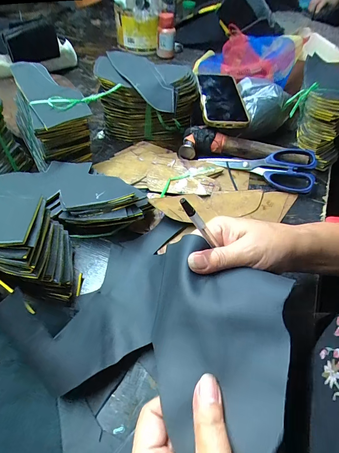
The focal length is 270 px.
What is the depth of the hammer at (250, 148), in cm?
48.3
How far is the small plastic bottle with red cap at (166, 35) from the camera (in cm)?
76.7
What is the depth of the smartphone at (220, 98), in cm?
52.1
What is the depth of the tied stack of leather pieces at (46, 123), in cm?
42.4
